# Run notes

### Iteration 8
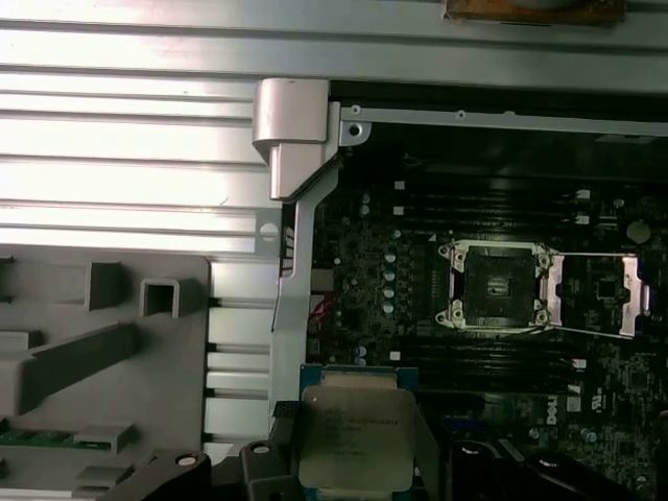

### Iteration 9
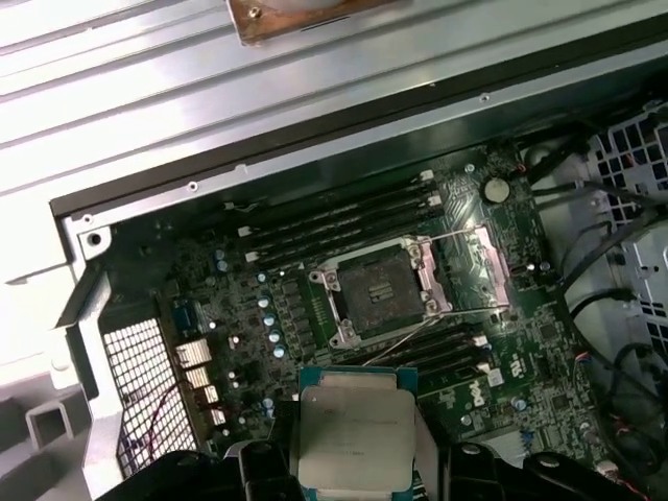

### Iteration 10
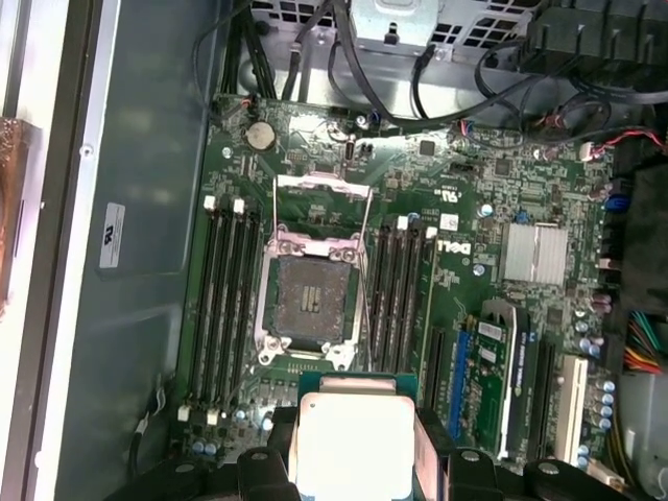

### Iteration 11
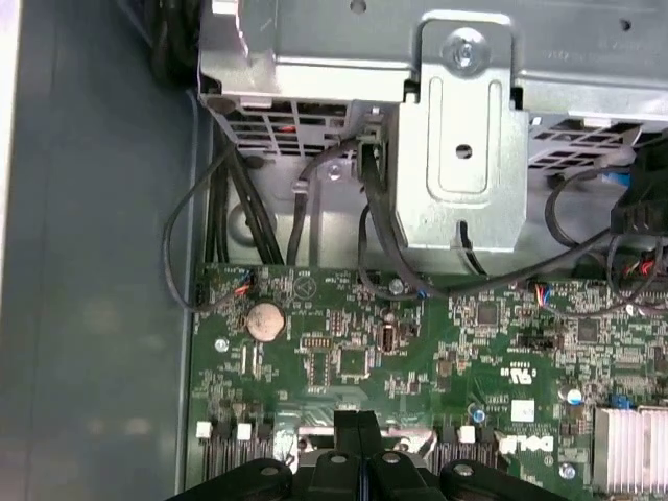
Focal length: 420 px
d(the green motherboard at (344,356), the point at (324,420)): 3.6 cm.
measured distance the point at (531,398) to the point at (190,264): 20.2 cm.
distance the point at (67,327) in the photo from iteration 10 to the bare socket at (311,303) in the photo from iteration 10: 17.0 cm.
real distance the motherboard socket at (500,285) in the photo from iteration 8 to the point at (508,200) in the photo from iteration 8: 7.1 cm.
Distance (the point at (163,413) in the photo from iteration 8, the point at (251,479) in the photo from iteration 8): 30.1 cm.
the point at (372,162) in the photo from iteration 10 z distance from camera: 30.7 cm.
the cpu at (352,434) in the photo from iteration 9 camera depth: 15.2 cm.
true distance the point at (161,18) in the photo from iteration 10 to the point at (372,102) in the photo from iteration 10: 13.1 cm.
